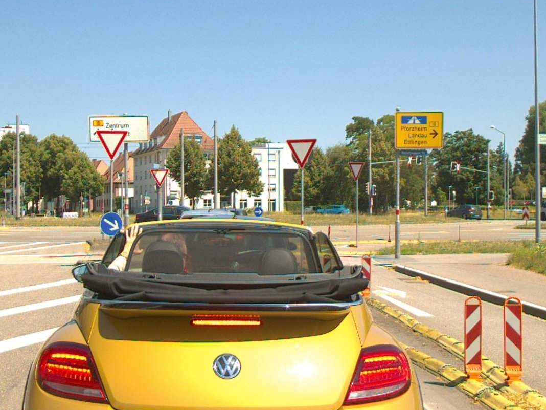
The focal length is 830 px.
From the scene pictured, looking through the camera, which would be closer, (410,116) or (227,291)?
(227,291)

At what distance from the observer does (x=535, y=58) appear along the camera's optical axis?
33.5m

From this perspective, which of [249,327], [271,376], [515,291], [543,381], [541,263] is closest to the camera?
[271,376]

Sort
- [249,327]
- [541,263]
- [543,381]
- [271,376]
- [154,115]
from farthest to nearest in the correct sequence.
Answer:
[154,115] → [541,263] → [543,381] → [249,327] → [271,376]

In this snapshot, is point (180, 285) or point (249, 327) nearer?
point (249, 327)

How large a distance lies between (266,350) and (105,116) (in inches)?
890

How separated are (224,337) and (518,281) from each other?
14051 millimetres

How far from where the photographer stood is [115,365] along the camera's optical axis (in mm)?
3312

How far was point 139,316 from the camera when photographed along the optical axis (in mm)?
3453

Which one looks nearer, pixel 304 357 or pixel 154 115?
pixel 304 357

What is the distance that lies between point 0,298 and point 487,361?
9593 mm

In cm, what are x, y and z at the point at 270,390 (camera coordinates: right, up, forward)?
(-1, -69, 323)

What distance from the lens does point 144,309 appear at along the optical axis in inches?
136

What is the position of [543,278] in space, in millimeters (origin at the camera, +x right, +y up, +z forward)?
(5522, -1429, 17197)

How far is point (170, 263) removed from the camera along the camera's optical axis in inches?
181

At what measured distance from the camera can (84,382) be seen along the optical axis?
3.37m

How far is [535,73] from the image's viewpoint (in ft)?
110

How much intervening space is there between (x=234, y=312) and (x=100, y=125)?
22.5 metres

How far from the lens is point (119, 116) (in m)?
25.2

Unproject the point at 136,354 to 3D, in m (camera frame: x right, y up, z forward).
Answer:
(-0.56, -0.58, 3.35)

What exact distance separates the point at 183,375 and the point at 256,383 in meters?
0.29

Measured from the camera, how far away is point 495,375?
758cm

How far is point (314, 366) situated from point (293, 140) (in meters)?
18.5
